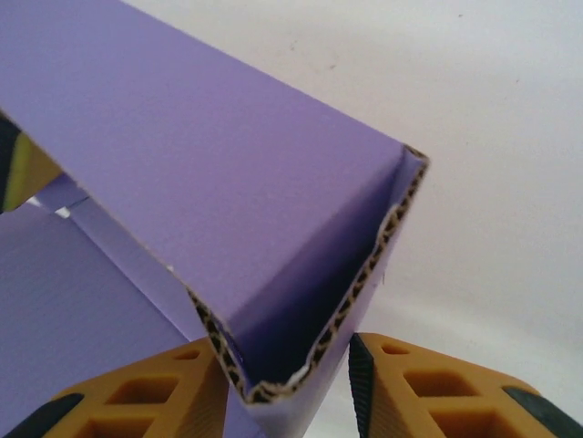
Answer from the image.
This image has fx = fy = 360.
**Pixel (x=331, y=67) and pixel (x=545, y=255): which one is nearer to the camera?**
pixel (x=545, y=255)

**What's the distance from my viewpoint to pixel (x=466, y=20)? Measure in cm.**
23.6 cm

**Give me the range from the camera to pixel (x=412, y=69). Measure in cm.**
23.5 cm

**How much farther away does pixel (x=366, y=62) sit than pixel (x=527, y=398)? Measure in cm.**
18.5 cm

